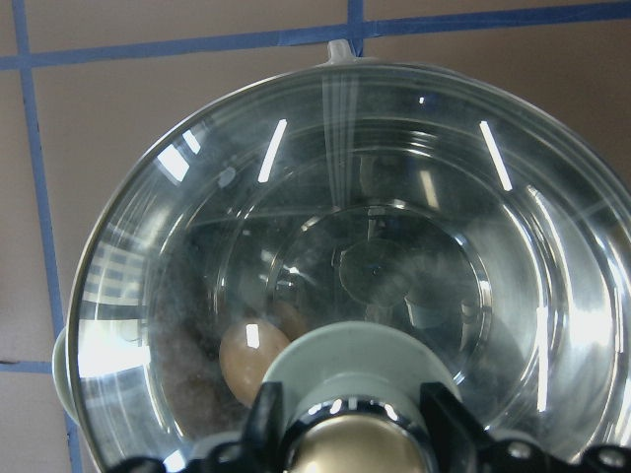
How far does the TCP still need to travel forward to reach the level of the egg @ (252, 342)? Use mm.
95
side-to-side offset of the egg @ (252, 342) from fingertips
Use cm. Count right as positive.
-4.9
